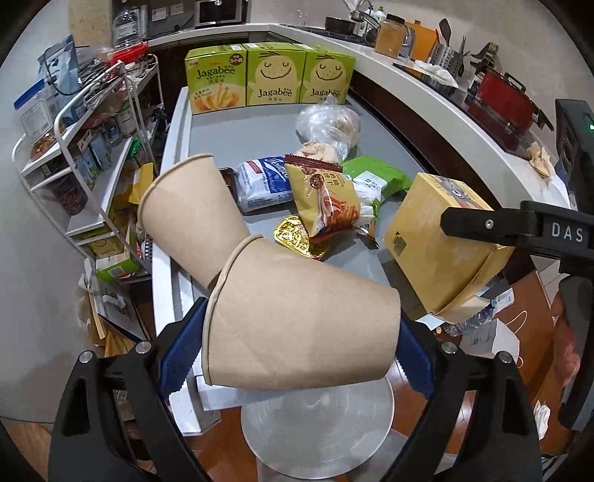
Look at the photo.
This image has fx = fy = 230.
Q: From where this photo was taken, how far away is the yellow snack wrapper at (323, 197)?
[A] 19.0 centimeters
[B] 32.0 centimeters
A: A
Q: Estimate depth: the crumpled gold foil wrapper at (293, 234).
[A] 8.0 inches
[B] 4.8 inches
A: A
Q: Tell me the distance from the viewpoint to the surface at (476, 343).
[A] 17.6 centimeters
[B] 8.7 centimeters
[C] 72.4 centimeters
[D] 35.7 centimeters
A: C
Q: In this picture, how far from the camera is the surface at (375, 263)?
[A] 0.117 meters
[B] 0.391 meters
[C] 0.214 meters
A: C
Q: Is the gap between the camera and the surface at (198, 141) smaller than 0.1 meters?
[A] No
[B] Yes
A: A
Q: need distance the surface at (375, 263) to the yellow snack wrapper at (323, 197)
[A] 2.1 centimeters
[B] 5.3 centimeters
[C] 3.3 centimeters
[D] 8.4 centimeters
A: D
